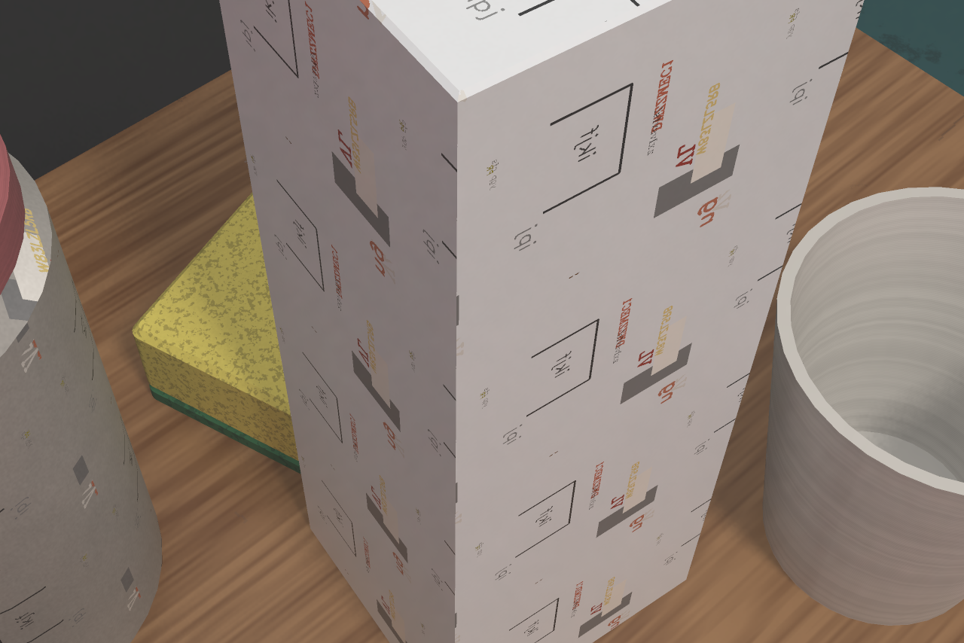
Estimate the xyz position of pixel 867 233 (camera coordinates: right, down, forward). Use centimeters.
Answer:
(9.3, -2.1, 33.1)

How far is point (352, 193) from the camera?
0.698ft

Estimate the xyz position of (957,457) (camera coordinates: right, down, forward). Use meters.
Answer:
(0.130, 0.037, 0.376)

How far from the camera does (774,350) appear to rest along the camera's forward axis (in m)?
0.316

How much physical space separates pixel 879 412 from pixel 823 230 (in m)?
0.083

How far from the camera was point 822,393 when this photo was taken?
0.370 meters

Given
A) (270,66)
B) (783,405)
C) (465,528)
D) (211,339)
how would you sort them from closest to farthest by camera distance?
(270,66), (465,528), (783,405), (211,339)

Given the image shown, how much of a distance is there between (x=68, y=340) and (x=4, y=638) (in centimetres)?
7.6

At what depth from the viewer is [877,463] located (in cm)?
28.4

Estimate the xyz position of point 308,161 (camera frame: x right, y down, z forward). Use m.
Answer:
(-0.028, -0.026, 0.224)

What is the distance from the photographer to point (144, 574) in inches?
13.38

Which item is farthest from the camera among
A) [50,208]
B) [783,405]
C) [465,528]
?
[50,208]

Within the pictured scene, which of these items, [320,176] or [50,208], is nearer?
[320,176]

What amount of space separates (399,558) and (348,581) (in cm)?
6.5

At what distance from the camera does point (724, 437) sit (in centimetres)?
30.3

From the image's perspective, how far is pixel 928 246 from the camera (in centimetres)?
33.8

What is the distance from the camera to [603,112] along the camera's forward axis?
0.185m

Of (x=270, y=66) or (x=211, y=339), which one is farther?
(x=211, y=339)

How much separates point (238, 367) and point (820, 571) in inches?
6.21

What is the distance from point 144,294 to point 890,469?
23.2cm

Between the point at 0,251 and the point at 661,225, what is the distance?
0.377 ft

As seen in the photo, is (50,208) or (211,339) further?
(50,208)

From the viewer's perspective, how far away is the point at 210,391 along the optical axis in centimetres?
37.0
